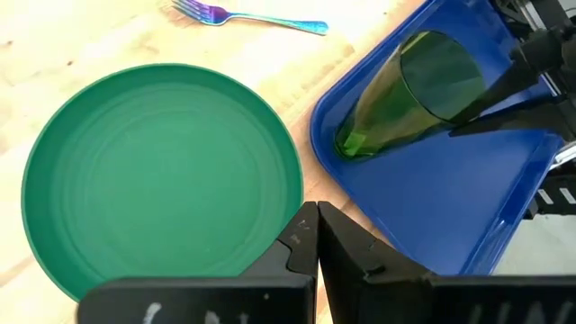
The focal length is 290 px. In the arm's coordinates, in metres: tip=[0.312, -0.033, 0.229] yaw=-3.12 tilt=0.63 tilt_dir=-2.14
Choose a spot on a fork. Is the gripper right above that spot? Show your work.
Fork: at (211, 14)
Going straight down, the gripper lands at: (221, 213)
Error right in the image ≈ -0.022 m
Error up in the image ≈ 0.236 m
Image right, in the arm's axes = (cos(yaw), sin(yaw)) = (cos(-3.12), sin(-3.12)) = (-1.000, -0.022)
Image up, in the arm's axes = (-sin(yaw), cos(yaw)) = (0.022, -1.000)
Move = error right × image right + error up × image up = -0.022 × (-1.000, -0.022) + 0.236 × (0.022, -1.000) = (0.027, -0.236) m
Target = tip + move = (0.312, -0.033) + (0.027, -0.236) = (0.339, -0.269) m
Length of the move = √(0.027² + (-0.236)²) = 0.238 m
Lined up (within 0.02 m)? 0.238 ≥ 0.02, so no
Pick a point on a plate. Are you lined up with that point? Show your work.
Plate: at (163, 183)
Going straight down, the gripper lands at: (221, 213)
Error right in the image ≈ -0.061 m
Error up in the image ≈ 0.032 m
Image right, in the arm's axes = (cos(yaw), sin(yaw)) = (cos(-3.12), sin(-3.12)) = (-1.000, -0.022)
Image up, in the arm's axes = (-sin(yaw), cos(yaw)) = (0.022, -1.000)
Move = error right × image right + error up × image up = -0.061 × (-1.000, -0.022) + 0.032 × (0.022, -1.000) = (0.062, -0.031) m
Target = tip + move = (0.312, -0.033) + (0.062, -0.031) = (0.374, -0.064) m
Length of the move = √(0.062² + (-0.031)²) = 0.069 m
Lined up (within 0.02 m)? 0.069 ≥ 0.02, so no
